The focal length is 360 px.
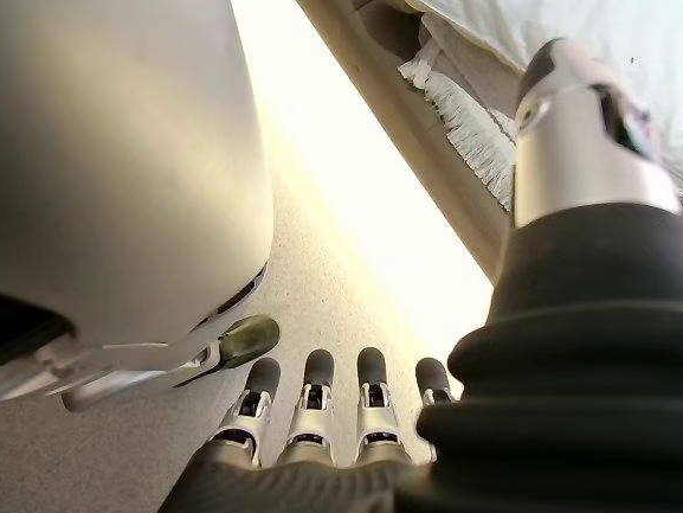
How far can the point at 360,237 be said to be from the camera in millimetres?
700

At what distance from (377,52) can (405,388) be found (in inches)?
22.52

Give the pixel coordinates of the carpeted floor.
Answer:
(110, 479)

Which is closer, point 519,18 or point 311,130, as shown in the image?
point 519,18

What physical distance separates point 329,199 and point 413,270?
0.215 meters

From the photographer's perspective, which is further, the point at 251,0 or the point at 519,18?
the point at 251,0

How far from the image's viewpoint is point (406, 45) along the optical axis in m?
0.557

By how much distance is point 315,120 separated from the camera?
724mm

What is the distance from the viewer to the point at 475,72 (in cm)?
51.2

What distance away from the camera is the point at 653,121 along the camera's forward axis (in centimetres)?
39.0

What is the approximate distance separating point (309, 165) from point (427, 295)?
1.125 ft

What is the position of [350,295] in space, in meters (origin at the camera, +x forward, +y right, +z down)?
(0.670, 0.018, 0.072)

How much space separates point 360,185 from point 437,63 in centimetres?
25.0

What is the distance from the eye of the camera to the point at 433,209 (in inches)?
25.22

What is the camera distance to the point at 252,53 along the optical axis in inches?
28.32

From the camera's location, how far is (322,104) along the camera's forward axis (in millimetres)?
726

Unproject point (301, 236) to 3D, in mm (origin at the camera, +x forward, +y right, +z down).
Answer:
(673, -74, -38)
